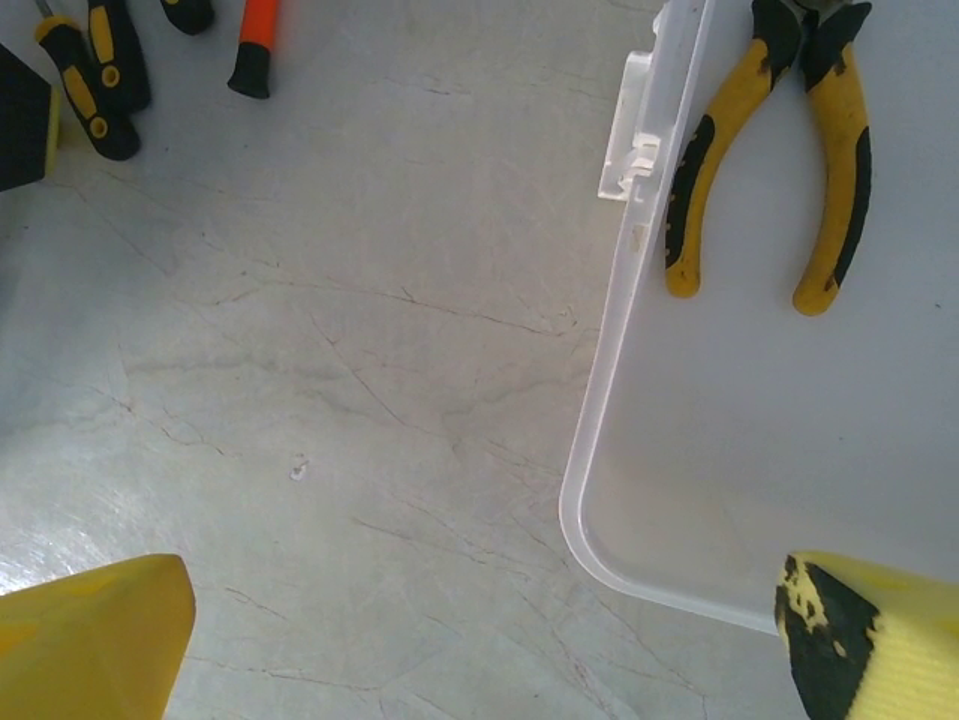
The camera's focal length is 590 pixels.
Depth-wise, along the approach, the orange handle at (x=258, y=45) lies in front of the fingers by 7.4 inches.
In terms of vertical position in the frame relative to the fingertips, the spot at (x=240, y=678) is further down.
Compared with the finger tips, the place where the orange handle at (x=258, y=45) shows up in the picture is higher.
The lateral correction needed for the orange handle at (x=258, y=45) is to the left.
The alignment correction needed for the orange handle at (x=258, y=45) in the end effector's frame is 3.3 inches left and 3.2 inches up.
